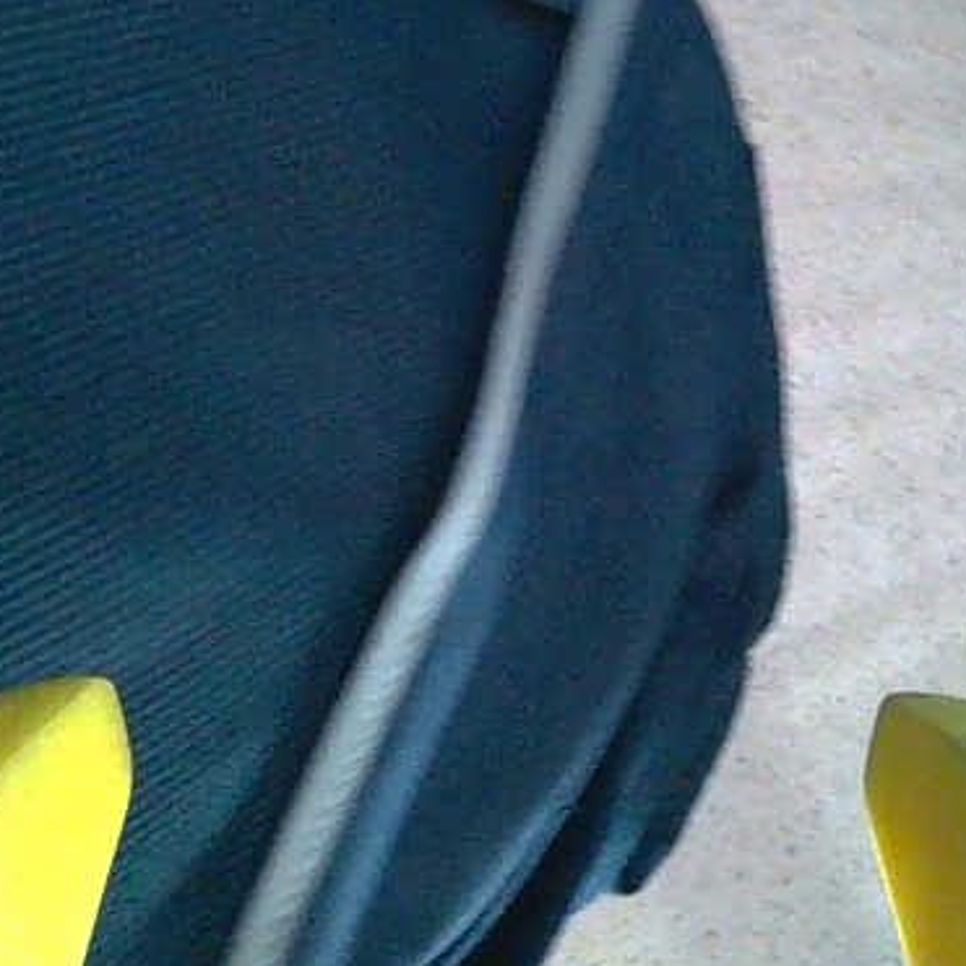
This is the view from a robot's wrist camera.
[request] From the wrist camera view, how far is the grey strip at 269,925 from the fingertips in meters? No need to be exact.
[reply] 0.10 m
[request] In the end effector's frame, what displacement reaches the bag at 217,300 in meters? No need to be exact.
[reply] left: 0.05 m, up: 0.01 m and forward: 0.08 m
